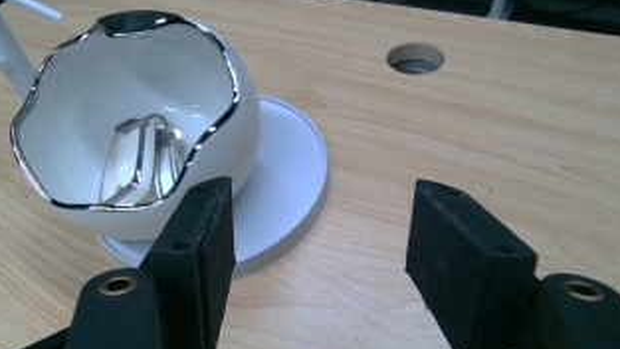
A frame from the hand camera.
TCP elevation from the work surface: 13.4 cm
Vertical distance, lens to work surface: 22.5 cm
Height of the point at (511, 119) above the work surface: 0.0 cm
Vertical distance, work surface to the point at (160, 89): 5.6 cm
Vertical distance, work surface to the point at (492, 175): 0.0 cm
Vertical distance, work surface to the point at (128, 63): 7.8 cm
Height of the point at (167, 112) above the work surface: 4.5 cm
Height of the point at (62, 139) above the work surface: 6.1 cm
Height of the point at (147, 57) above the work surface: 8.2 cm
